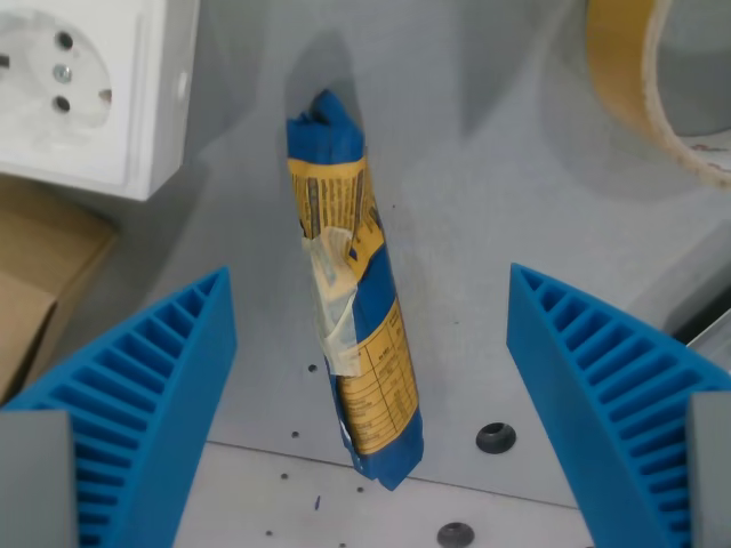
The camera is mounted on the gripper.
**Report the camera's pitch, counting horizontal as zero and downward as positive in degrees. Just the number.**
64

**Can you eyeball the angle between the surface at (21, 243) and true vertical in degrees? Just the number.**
5

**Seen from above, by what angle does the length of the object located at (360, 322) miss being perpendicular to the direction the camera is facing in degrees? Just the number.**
80

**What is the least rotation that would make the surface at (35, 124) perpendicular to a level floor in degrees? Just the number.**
33

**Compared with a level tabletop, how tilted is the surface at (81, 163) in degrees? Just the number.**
7

